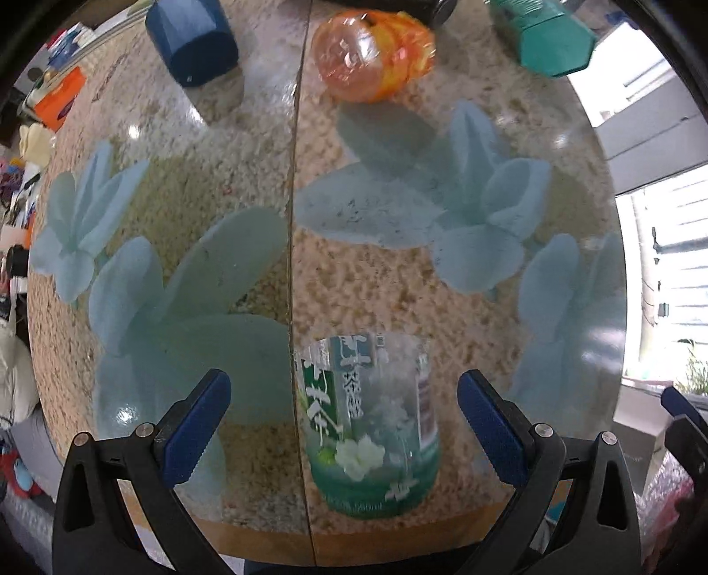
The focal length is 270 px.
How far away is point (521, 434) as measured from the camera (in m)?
0.06

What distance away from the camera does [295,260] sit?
14.8 cm

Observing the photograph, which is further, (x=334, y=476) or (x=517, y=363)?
(x=517, y=363)

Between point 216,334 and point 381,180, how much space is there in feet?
0.44

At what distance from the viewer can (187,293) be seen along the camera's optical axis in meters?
0.14

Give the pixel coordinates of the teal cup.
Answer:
[544, 37]

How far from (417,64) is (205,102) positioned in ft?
0.50

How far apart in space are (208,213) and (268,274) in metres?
0.06

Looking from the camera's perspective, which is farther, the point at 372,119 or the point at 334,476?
the point at 372,119

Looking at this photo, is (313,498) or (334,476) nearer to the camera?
(334,476)

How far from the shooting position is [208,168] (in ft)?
0.48

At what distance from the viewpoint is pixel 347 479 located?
8.7cm

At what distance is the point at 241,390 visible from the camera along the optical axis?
0.14 meters

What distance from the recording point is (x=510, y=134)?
0.521 ft

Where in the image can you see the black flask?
(424, 5)

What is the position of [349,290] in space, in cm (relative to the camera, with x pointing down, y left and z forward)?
(-0.2, -0.1, 15.0)

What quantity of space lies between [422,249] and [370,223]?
0.03m

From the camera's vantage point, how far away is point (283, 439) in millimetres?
146

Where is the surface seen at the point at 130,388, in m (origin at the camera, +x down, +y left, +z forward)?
(0.068, 0.157, 0.140)
